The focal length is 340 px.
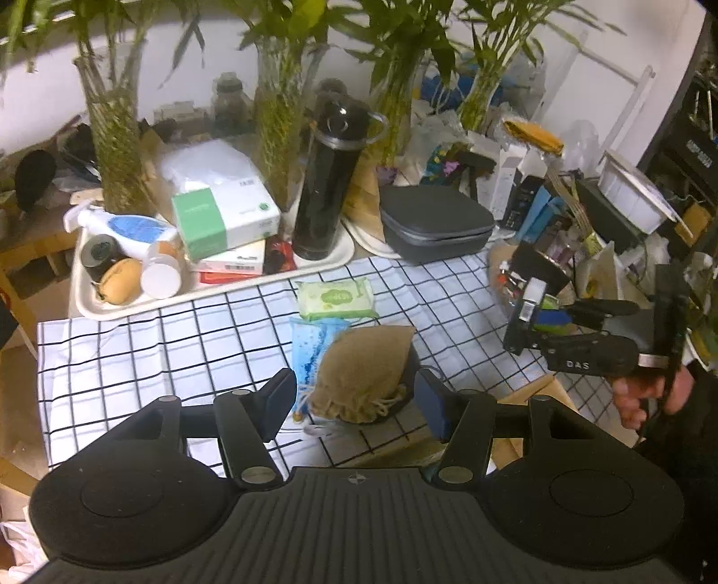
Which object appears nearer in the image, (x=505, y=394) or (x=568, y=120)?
(x=505, y=394)

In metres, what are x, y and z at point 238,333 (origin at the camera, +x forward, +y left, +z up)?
(0.395, 0.146, -0.042)

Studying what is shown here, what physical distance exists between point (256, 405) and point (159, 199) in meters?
0.424

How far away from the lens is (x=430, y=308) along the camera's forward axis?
19.83 inches

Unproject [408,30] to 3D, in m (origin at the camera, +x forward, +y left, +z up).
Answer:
(0.403, -0.084, 0.434)

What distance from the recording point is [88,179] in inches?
19.49

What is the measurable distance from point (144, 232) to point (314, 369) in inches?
12.28

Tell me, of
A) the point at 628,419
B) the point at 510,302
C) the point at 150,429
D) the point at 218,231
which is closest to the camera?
the point at 150,429

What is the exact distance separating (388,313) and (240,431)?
1.344 ft

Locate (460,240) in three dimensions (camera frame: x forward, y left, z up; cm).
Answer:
(52.6, -17.3, 9.7)

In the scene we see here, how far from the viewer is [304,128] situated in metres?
0.490

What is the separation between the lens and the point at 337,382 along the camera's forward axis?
31.6cm

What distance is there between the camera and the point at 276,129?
1.485ft

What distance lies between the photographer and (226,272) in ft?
1.449

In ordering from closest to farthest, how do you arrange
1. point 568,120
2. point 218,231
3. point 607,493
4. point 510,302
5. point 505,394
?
point 607,493
point 218,231
point 505,394
point 510,302
point 568,120

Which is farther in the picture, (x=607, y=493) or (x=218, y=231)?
(x=218, y=231)

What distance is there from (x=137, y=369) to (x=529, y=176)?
0.761 metres

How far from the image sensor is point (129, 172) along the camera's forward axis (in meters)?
0.394

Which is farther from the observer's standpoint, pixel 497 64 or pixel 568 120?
pixel 568 120

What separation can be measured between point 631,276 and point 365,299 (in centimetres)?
87.8

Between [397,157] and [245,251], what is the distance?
14.84 inches

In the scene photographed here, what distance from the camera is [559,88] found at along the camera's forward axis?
37.17 inches

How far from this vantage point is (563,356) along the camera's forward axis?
0.252m
